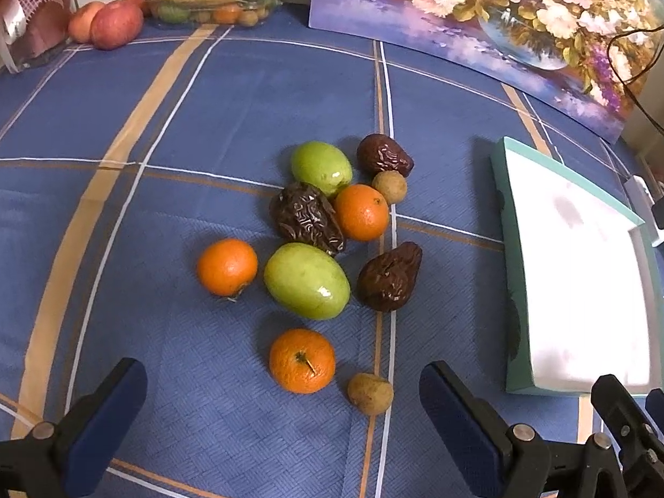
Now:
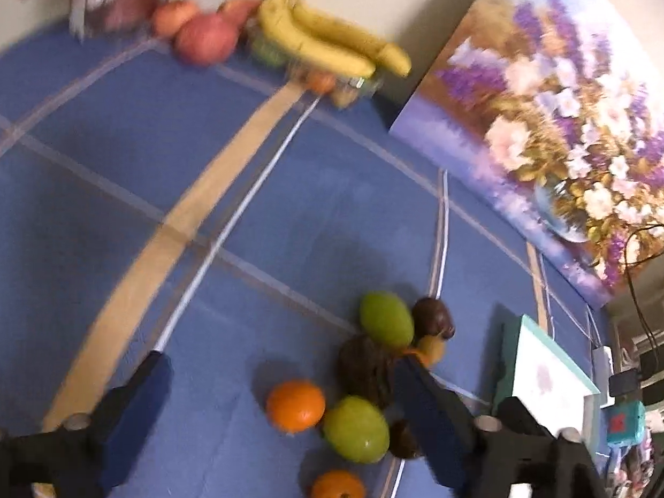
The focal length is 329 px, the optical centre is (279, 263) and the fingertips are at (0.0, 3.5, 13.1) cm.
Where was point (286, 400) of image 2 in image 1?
[210, 259]
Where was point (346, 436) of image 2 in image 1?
[287, 285]
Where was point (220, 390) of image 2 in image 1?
[159, 275]
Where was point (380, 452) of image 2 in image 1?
[341, 299]
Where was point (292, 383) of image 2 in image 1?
[216, 243]
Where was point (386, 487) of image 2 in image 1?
[378, 354]
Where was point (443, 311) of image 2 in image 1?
[387, 143]
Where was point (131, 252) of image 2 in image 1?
[77, 195]
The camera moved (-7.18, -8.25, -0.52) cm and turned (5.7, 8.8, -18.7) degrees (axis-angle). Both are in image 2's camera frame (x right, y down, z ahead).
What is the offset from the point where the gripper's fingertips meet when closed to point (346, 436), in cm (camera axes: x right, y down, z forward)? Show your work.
Match in image 1: (287, 285)
Lens distortion: too large to triangulate
Depth by eye ≈ 17.8 cm
Right of the camera ≈ 4.1 cm
Down from the camera ≈ 10.5 cm
Offset = (right, down, depth) - fingertips = (4.1, 10.5, 17.8) - (0.0, 3.5, 13.1) = (4.1, 7.0, 4.7) cm
Between the fingers? no
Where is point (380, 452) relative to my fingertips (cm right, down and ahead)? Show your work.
Match in image 1: (341, 299)
Lens distortion: too large to triangulate
Depth by eye ≈ 17.9 cm
Right of the camera ≈ 6.5 cm
Down from the camera ≈ 12.1 cm
Offset = (right, down, depth) - fingertips = (6.5, 12.1, 17.9) - (0.0, 3.5, 13.1) = (6.5, 8.6, 4.8) cm
Between the fingers? no
